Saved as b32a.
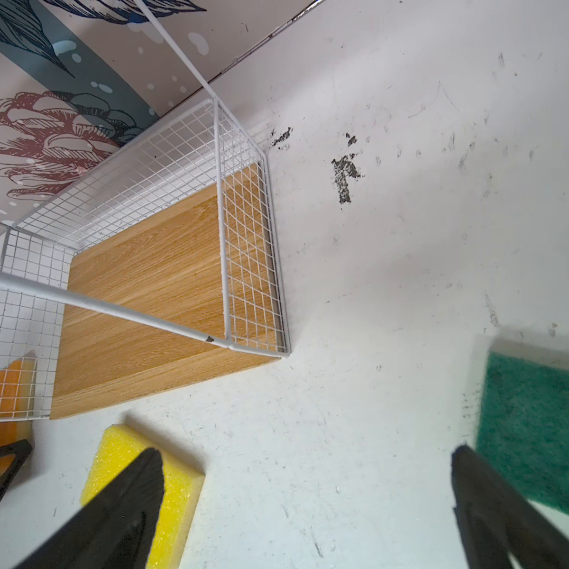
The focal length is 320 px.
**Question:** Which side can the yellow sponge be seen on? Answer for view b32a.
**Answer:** left

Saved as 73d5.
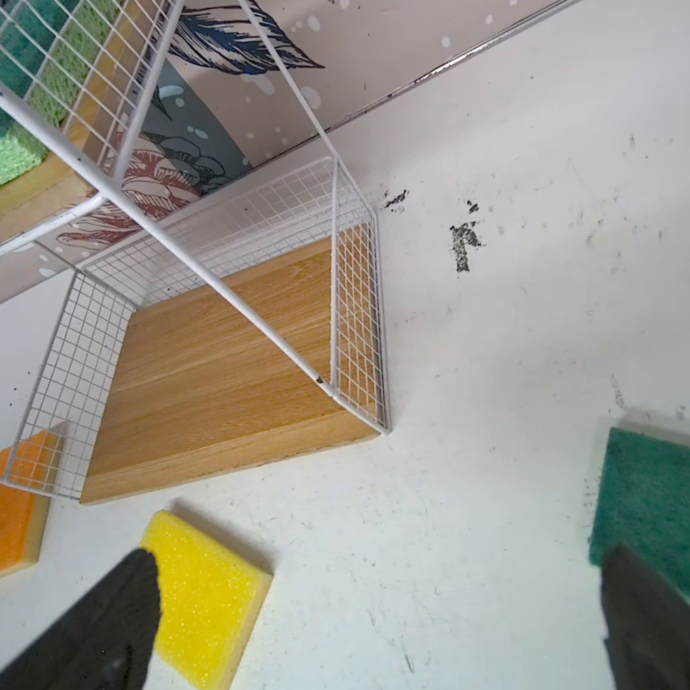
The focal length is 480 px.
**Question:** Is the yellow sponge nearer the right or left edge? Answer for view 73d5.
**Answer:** left

